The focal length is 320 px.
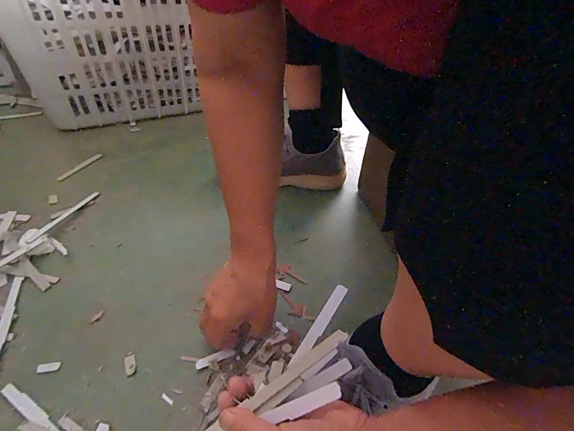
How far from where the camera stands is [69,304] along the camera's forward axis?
0.412 meters

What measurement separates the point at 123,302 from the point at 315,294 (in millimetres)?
259

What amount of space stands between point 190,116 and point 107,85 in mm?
188

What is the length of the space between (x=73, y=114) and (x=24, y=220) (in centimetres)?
29.8

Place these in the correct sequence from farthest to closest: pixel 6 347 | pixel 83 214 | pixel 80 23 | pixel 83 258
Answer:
pixel 80 23 > pixel 83 214 > pixel 83 258 > pixel 6 347

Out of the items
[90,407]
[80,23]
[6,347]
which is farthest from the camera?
[80,23]

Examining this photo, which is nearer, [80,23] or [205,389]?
[205,389]

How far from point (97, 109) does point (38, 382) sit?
585 millimetres

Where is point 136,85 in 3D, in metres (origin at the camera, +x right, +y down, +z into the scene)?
(-0.334, -0.288, 0.715)

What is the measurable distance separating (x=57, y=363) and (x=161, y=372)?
116 mm

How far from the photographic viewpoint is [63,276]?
1.461ft

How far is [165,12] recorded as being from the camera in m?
0.645

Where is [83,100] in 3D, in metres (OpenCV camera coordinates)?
(-0.442, -0.249, 0.698)

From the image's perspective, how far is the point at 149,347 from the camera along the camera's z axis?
1.242 feet

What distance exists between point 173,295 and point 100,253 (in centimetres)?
14.7

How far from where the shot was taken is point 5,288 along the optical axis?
16.72 inches

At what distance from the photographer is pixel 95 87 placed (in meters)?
0.687

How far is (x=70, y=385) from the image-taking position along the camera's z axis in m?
0.343

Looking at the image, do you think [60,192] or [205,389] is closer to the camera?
[205,389]

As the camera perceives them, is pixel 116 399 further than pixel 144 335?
No

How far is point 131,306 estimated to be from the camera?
1.368 feet

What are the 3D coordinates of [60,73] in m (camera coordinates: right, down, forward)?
(-0.455, -0.286, 0.647)

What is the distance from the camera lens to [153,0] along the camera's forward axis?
623 mm
